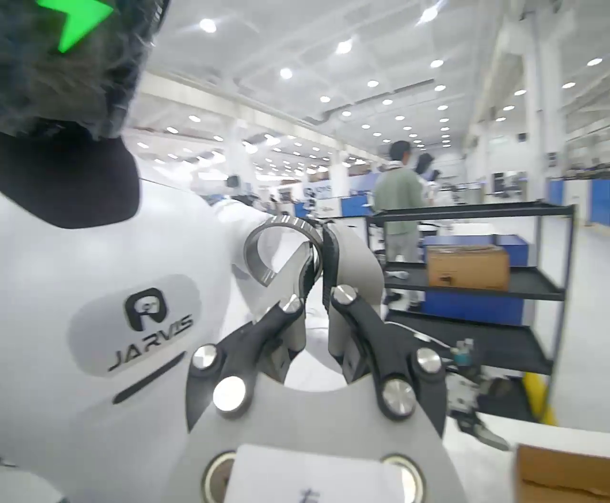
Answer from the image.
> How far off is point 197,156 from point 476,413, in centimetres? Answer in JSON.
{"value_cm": 656.9}
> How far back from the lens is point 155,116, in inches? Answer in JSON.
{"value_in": 169.8}
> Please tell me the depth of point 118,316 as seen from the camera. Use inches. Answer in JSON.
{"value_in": 6.8}
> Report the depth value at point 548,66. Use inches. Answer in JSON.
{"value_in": 118.5}
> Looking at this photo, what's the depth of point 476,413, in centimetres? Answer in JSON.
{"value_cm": 37.2}
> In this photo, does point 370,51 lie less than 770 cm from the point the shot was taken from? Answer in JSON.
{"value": true}
